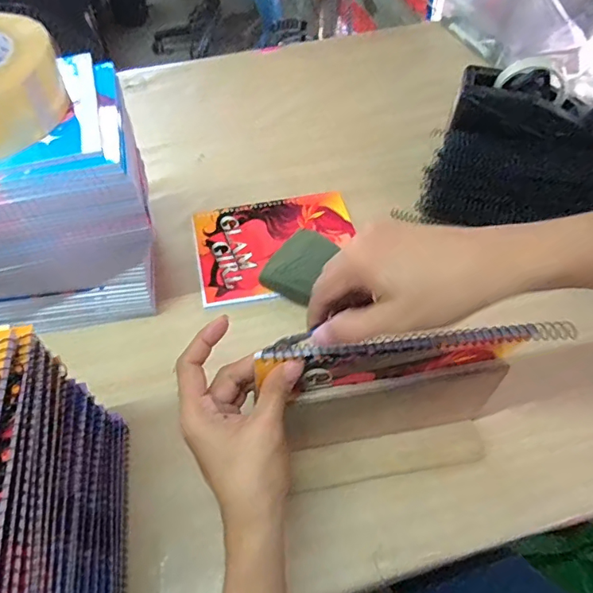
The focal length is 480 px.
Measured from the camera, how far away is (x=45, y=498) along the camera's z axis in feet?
0.931

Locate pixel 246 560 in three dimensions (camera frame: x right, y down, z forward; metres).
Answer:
(-0.030, 0.156, 0.288)

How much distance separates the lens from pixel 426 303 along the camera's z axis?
273 millimetres

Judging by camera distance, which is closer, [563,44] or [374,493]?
[374,493]

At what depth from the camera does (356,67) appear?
0.850m

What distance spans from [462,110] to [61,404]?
0.611 meters

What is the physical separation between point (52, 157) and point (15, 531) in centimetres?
25.2

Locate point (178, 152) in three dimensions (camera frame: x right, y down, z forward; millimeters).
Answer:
(-179, -218, 706)

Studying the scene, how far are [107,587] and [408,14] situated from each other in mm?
1661

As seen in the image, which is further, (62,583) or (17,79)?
(17,79)

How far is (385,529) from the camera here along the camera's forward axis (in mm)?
413

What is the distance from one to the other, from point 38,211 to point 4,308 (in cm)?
17.7

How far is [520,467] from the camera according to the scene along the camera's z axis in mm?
455

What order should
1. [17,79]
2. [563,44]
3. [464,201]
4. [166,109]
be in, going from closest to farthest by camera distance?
[17,79] < [464,201] < [166,109] < [563,44]

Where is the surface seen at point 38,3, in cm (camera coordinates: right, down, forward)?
(-108.3, -123.0, 188.7)

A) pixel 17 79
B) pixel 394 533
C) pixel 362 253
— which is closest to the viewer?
pixel 362 253

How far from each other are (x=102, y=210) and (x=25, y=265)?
0.110 meters

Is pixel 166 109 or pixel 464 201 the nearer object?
pixel 464 201

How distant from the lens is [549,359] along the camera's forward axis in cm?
51.0

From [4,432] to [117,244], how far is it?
0.741 ft

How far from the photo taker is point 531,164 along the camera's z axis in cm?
64.1

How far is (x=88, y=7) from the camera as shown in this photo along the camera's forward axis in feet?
6.565

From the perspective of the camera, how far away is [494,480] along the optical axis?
44.4 centimetres
